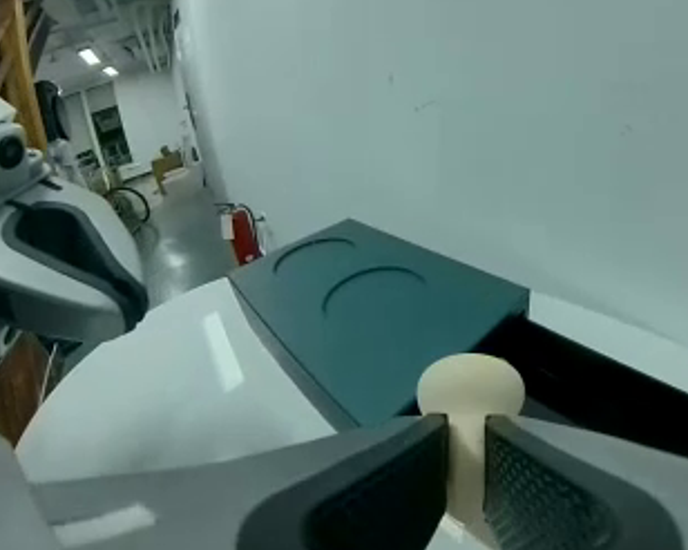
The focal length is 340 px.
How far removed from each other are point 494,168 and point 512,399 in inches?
10.71

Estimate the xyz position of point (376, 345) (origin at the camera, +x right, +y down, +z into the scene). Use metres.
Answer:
(0.019, 0.045, 0.218)

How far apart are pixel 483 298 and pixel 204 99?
2.690 m

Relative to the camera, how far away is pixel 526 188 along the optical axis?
0.942 feet

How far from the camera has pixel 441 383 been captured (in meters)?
0.125

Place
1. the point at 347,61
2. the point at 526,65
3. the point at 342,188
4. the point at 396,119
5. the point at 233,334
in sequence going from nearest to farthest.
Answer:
the point at 526,65, the point at 233,334, the point at 396,119, the point at 347,61, the point at 342,188

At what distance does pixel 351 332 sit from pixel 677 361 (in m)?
0.265

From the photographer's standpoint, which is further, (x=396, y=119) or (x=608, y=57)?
(x=396, y=119)

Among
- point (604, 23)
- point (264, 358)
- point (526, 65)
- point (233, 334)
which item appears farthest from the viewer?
point (233, 334)

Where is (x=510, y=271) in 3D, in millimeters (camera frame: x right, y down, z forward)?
(186, -2, 350)

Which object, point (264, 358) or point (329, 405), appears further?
point (264, 358)

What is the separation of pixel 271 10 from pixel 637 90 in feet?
2.849

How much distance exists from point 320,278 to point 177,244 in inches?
140.19

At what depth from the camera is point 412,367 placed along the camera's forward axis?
19.3 cm

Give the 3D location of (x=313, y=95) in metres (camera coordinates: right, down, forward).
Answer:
(-0.078, -0.361, 0.661)

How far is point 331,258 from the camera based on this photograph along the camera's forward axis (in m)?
0.334

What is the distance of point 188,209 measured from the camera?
4.256 m

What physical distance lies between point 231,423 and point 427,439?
0.232 metres

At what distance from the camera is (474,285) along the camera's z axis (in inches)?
9.45

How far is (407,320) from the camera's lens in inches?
9.03

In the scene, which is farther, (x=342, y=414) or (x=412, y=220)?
(x=412, y=220)

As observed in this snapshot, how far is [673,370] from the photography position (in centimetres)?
17.8

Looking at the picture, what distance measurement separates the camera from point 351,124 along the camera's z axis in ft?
1.829
